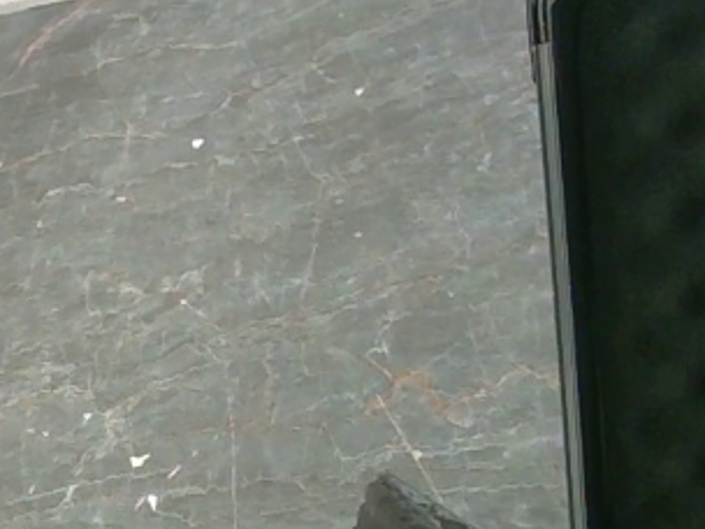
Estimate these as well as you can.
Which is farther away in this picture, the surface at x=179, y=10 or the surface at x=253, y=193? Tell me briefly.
The surface at x=179, y=10 is further.
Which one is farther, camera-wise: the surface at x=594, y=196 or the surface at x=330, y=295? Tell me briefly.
The surface at x=330, y=295 is further.
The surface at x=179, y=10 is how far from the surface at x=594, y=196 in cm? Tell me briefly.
I'd say 43.6 centimeters.
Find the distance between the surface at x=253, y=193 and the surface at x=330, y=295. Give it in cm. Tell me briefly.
About 8.9 centimeters.
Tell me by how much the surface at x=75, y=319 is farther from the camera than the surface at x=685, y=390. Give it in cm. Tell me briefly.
Depth difference is 23.6 centimeters.
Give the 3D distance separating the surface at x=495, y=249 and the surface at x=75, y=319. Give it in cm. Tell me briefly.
Approximately 22.9 centimeters.
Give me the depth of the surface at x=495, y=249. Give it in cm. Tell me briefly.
Roughly 47.7 centimeters.
